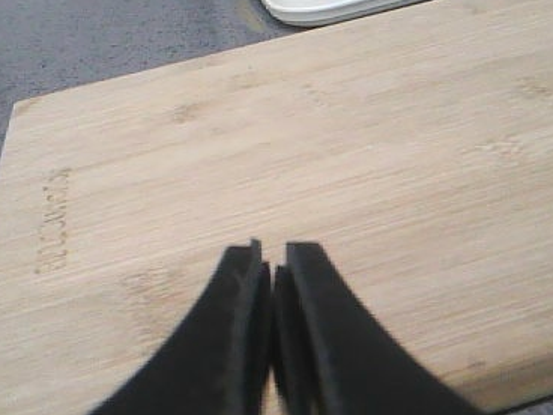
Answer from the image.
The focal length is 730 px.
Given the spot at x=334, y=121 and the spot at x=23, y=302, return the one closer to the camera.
spot at x=23, y=302

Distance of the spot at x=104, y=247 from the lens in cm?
24.0

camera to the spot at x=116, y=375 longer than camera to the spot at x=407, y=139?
nope

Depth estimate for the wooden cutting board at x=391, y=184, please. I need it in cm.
24.2

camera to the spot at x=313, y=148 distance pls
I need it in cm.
27.1

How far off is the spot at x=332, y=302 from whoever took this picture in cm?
10.1

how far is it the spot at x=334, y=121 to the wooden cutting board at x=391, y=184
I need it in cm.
5.3

